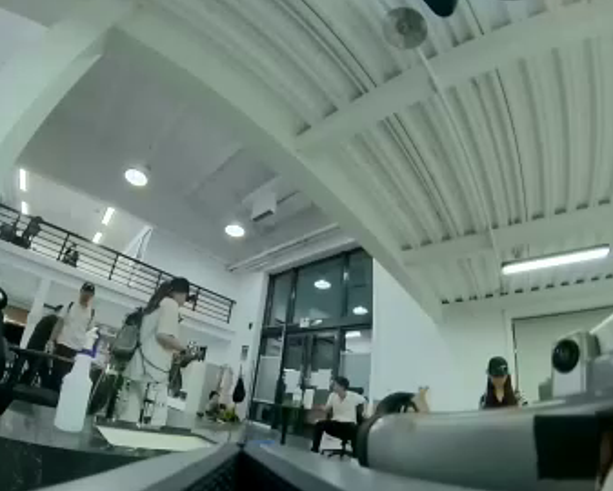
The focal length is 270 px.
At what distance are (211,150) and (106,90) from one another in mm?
2245

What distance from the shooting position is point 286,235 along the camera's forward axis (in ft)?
22.04

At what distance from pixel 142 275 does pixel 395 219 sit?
5.70 meters

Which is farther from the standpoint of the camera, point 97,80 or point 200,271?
point 200,271

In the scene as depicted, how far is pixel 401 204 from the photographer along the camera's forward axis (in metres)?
2.59

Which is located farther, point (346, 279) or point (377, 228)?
point (346, 279)

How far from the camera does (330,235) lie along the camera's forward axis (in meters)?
6.37

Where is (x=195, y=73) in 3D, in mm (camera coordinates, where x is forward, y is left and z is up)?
(1398, 559, 987)

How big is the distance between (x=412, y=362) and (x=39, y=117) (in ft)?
16.84

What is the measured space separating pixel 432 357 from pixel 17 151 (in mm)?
5134

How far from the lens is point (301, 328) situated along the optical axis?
20.577 feet

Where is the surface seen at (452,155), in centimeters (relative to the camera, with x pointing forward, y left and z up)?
(205.3, -108.4, 69.4)

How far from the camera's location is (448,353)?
4.05m

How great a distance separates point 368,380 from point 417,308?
1.63 metres

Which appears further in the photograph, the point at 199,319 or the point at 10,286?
the point at 199,319

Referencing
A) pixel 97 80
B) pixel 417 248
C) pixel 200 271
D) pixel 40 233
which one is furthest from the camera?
pixel 200 271

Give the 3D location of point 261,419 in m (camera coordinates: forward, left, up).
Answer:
(5.662, 0.971, -4.158)

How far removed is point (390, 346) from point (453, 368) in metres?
1.13

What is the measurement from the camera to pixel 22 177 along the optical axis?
456.3 cm

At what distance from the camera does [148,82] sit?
398.7cm

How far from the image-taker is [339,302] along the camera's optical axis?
6.13 m

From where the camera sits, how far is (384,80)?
1.65 m

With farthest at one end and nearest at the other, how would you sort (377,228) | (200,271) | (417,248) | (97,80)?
1. (200,271)
2. (97,80)
3. (417,248)
4. (377,228)
